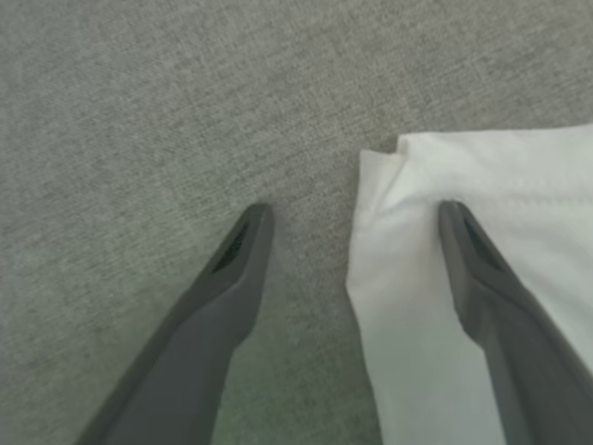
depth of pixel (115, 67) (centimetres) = 8.7
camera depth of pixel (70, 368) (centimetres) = 9.1
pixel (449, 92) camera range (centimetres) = 7.7
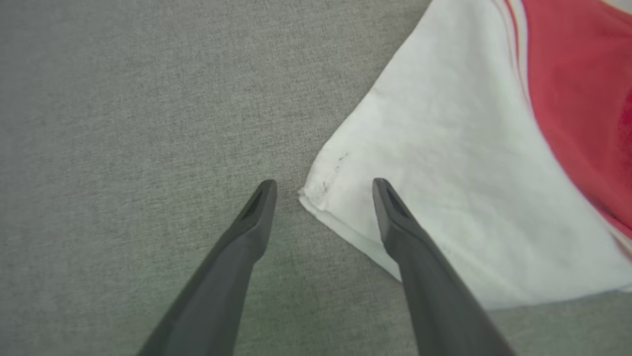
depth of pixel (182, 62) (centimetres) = 12.1
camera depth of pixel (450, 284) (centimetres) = 6.1
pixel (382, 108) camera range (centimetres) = 11.4
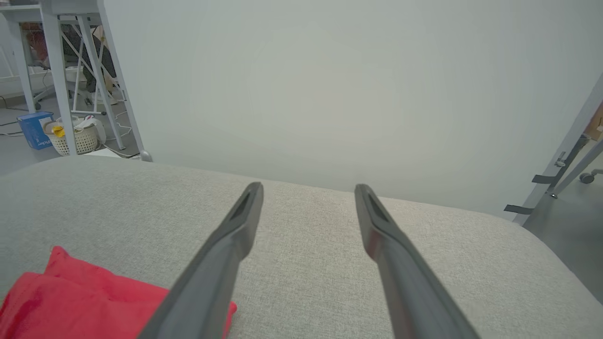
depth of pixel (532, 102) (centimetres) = 41.6
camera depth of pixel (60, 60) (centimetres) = 85.7
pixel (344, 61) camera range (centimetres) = 47.6
